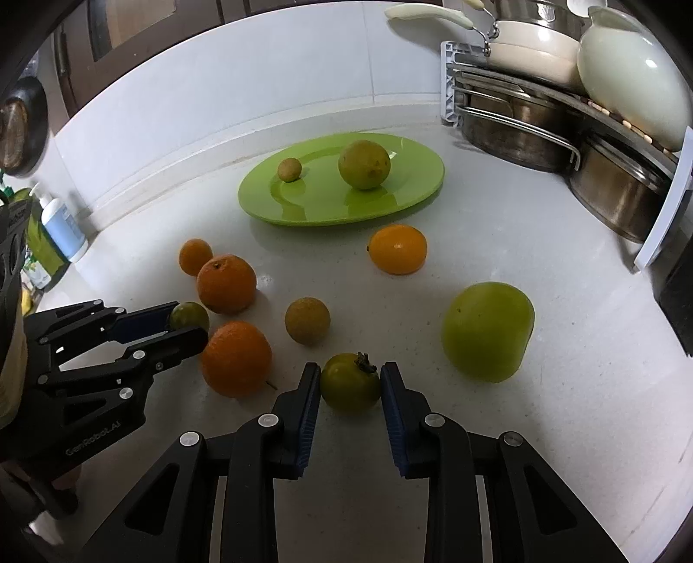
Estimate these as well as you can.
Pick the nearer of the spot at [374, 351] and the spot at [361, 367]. The spot at [361, 367]
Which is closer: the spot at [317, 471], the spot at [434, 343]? The spot at [317, 471]
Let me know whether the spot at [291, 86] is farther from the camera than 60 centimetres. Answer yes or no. No
